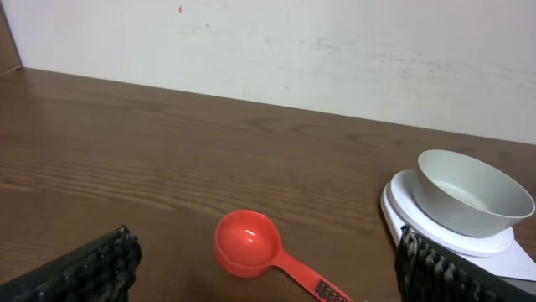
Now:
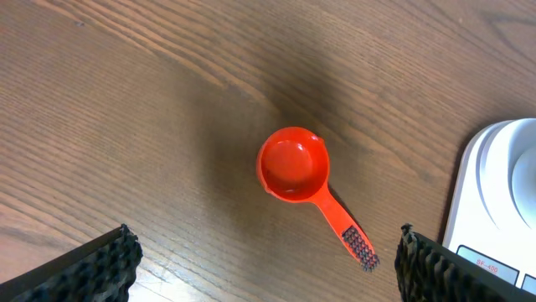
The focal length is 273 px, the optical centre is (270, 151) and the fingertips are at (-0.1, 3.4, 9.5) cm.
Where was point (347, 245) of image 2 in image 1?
[325, 300]
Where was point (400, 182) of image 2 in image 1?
[346, 241]
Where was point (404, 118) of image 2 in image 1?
[326, 199]
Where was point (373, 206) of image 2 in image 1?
[334, 265]
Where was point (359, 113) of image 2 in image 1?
[291, 203]
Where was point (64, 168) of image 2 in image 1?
out of view
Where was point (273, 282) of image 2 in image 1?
out of view
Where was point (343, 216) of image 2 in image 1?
[309, 272]
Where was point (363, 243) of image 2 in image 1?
[339, 296]
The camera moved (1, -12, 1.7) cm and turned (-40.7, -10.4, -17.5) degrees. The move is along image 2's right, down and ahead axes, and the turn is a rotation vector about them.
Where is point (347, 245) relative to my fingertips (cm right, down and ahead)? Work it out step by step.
In image 1: (325, 300)
Lens distortion: small
Corrected for the turn = (325, 300) rotated by (40.7, 10.4, 17.5) degrees = (354, 113)
Parallax in y = 113 - 245 = -132 px
Pixels from centre = 113 - 151 = -38 px
Depth = (focal length * move down - pixels from centre * move ahead) / parallax = (273 * (-12) - (-38) * 1.7) / (-132) = (-3276 - (-64.6)) / (-132) = -3211.4 / (-132) = 24.3 cm
Right of the camera = (x - centre x) * depth / focal length = (347 - 270) * 24.3 / 273 = 6.9 cm
Down from the camera = (y - centre y) * depth / focal length = (245 - 151) * 24.3 / 273 = 8.4 cm
From the fingertips = (right, down, depth) - fingertips = (6.9, 8.4, 24.3) - (-0.1, 3.4, 9.5) = (7.0, 5.0, 14.8) cm
Between the fingers? no
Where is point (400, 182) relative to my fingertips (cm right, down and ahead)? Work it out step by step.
In image 1: (346, 241)
Lens distortion: small
Corrected for the turn = (346, 241) rotated by (40.7, 10.4, 17.5) degrees = (402, 70)
Parallax in y = 70 - 182 = -112 px
Pixels from centre = 70 - 151 = -81 px
Depth = (focal length * move down - pixels from centre * move ahead) / parallax = (273 * (-12) - (-81) * 1.7) / (-112) = (-3276 - (-137.7)) / (-112) = -3138.3 / (-112) = 28.0 cm
Right of the camera ≈ 13.5 cm
Down from the camera ≈ 3.2 cm
From the fingertips = (right, down, depth) - fingertips = (13.5, 3.2, 28.0) - (-0.1, 3.4, 9.5) = (13.6, -0.2, 18.5) cm
Between the fingers? no
